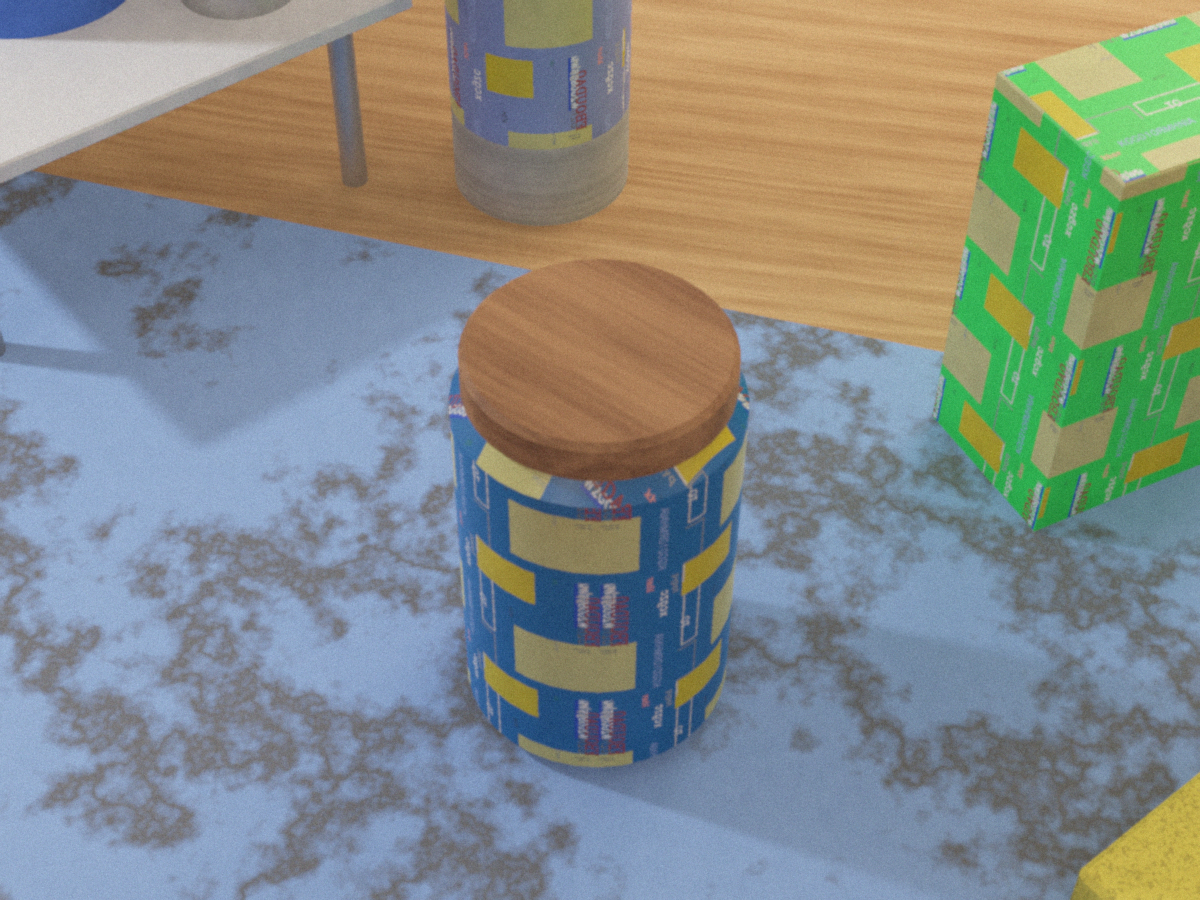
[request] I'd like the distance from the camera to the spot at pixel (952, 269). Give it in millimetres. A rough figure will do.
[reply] 776 mm
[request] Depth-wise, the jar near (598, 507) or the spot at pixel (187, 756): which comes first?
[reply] the jar near (598, 507)
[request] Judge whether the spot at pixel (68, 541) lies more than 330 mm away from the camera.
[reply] yes
